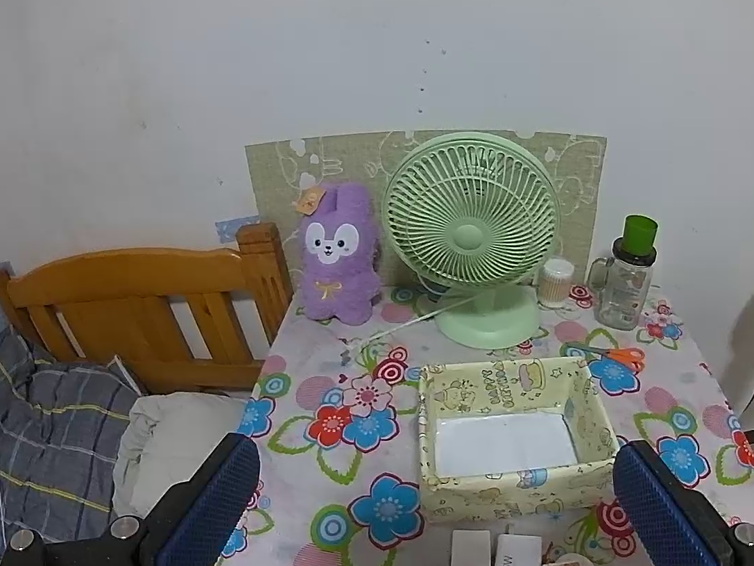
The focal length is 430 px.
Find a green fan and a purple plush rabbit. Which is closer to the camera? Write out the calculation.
Green fan: pixel (471, 232), depth ≈ 48.3 cm
Purple plush rabbit: pixel (337, 264), depth ≈ 64.8 cm
Compare the depths: 48.3 < 64.8
Answer: green fan
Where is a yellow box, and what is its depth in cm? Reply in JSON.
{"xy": [512, 441], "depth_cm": 49.8}
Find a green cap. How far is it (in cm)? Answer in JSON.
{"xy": [639, 235], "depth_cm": 57.3}
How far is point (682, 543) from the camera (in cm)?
6.9
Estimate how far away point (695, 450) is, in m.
0.47
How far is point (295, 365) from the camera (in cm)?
62.8
